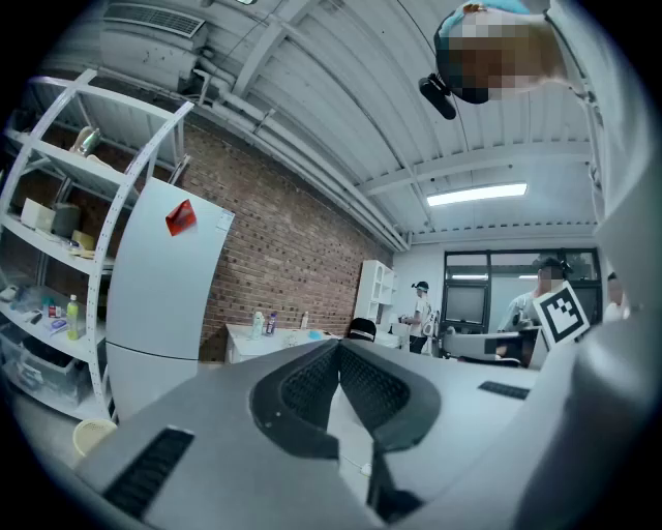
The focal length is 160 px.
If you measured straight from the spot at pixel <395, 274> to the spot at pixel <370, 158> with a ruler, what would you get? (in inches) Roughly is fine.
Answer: Approximately 83 in.
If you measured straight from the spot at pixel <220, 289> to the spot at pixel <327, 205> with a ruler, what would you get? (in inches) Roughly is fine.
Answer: Approximately 65 in.
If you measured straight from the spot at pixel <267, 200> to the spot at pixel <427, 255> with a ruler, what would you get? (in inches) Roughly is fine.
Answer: Approximately 124 in.
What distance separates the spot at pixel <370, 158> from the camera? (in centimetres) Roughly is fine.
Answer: 173 cm.
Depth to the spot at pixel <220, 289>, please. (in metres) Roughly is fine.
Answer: 1.19 m from the camera.
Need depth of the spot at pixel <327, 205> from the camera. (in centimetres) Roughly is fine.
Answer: It's about 210 cm away.
